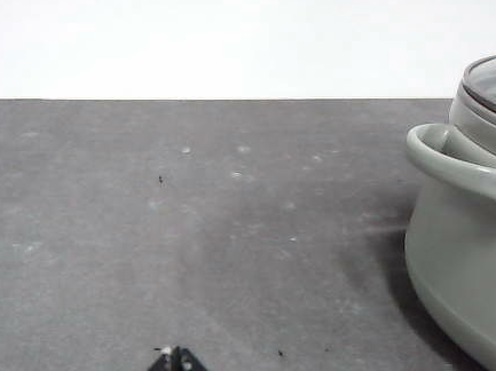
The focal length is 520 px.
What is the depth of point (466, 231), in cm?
26.3
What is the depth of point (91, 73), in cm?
72.0
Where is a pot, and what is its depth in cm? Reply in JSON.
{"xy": [478, 262], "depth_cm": 26.0}
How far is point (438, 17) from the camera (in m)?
0.699
